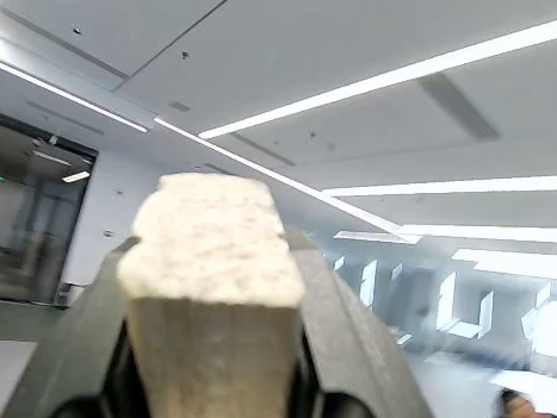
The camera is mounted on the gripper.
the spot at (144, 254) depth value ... 5.8 cm
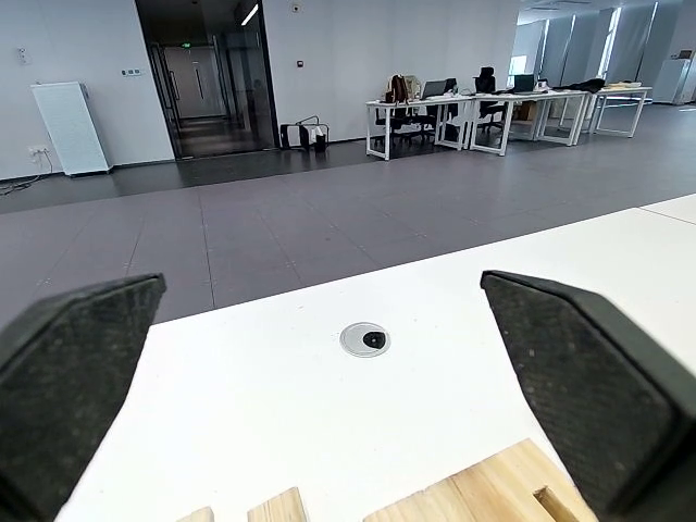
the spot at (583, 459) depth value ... 6.2 cm
